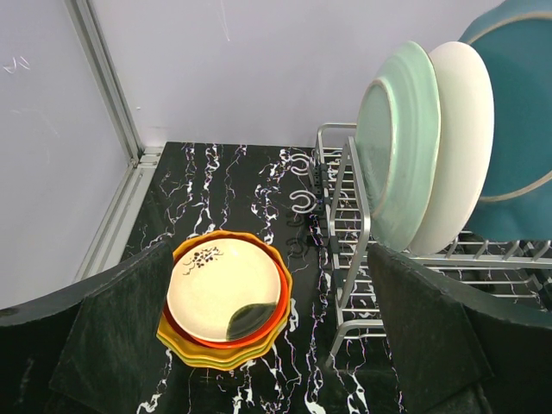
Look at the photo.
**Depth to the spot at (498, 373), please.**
65 mm

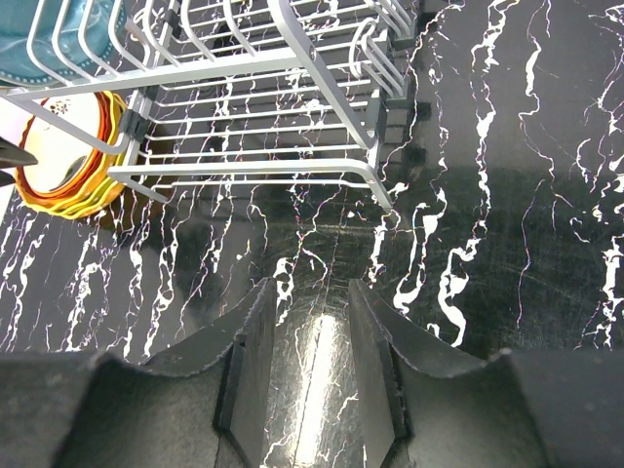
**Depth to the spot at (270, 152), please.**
449 mm

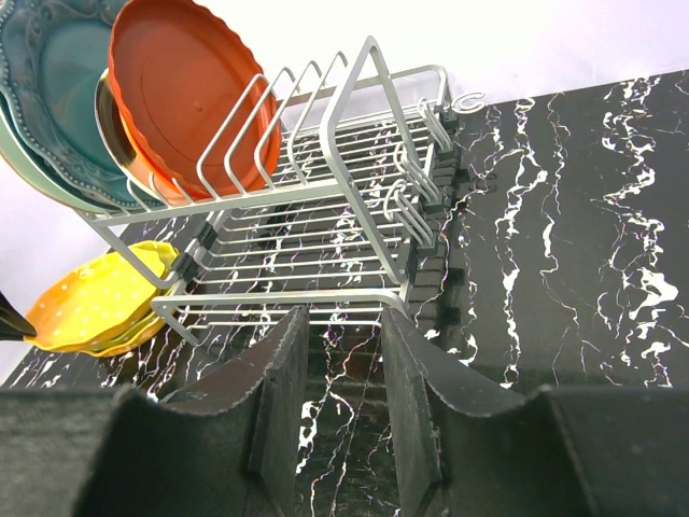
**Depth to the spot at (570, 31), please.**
549 mm

